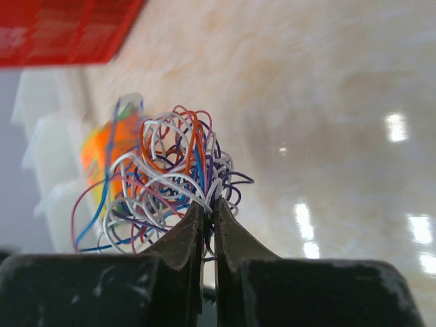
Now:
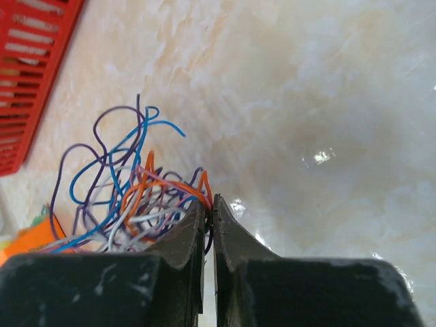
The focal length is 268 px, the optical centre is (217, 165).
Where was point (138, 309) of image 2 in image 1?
on the gripper
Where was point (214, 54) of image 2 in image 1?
out of view
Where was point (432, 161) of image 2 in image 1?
out of view
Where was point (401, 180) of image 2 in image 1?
out of view
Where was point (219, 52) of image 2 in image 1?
out of view
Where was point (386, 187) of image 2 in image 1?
out of view
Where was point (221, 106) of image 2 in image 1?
[377, 33]
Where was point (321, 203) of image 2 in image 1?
out of view
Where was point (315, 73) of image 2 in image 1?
out of view
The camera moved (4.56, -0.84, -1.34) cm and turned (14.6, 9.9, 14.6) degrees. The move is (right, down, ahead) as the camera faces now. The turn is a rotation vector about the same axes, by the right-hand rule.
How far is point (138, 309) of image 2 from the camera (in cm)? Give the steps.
Same point in image 1: it moves with the camera, so can't triangulate
Estimated depth ≈ 3.0 cm
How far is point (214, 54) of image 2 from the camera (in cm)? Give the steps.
Same point in image 1: out of view, so can't triangulate
Estimated depth ≈ 19.8 cm
